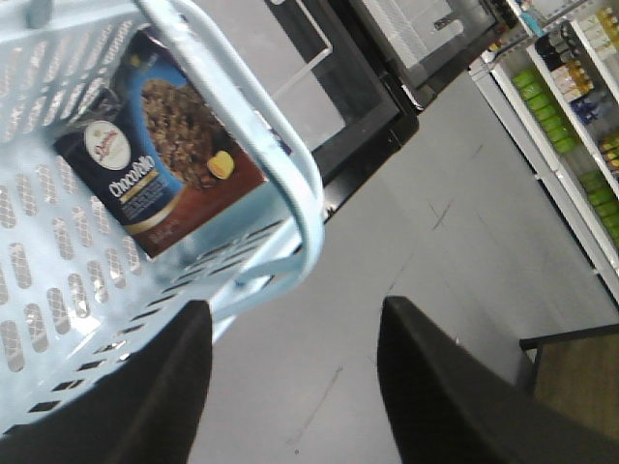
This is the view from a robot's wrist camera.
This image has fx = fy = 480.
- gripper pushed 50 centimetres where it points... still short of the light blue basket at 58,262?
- No.
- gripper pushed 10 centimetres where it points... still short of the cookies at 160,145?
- Yes.
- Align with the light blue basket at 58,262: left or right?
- Left, I think.
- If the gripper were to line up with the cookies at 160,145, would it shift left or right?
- It's left for the cookies at 160,145.
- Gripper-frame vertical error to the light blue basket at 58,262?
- Shift 10.2 centimetres down.
